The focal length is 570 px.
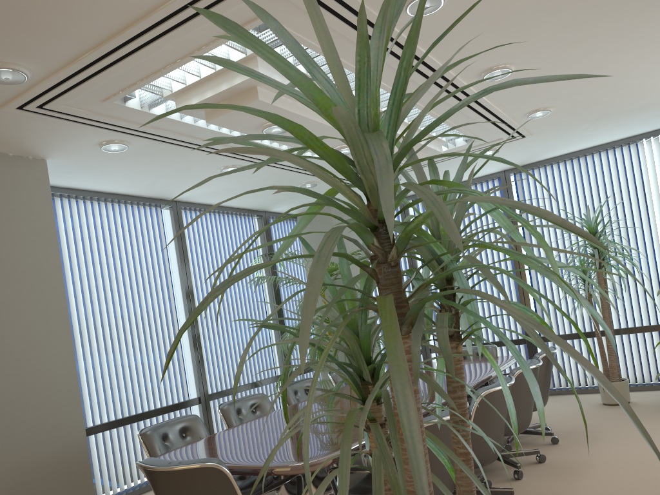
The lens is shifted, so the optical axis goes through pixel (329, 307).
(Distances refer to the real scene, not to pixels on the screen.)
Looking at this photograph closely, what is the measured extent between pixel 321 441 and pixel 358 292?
456 cm

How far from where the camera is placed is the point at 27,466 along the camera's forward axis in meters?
4.10

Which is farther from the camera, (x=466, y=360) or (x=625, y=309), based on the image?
(x=625, y=309)

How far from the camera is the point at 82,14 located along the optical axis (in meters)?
2.68

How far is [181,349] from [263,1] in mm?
4409

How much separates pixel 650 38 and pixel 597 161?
3.30 metres

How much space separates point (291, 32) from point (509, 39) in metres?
1.48

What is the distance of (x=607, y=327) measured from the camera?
41.0 inches

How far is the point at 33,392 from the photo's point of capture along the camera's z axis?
13.8 feet

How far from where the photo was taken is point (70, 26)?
9.06 feet

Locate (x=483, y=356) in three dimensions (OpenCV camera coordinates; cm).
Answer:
(179, 57, 663)

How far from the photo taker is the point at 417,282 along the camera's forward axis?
45.9 inches

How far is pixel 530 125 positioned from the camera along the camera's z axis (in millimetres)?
5645

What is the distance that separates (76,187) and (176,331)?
1847 mm

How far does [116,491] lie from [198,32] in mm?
4337

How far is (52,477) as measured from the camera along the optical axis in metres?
4.24

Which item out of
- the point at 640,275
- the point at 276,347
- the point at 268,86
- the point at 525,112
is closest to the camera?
the point at 268,86

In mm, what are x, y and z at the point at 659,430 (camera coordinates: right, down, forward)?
(2973, 1104, 5135)

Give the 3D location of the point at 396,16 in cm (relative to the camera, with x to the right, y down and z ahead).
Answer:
(11, -48, 93)

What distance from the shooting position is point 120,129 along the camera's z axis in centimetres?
412

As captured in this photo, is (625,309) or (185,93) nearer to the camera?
(185,93)

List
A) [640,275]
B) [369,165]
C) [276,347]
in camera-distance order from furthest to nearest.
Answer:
1. [276,347]
2. [640,275]
3. [369,165]

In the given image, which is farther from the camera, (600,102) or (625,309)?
(625,309)
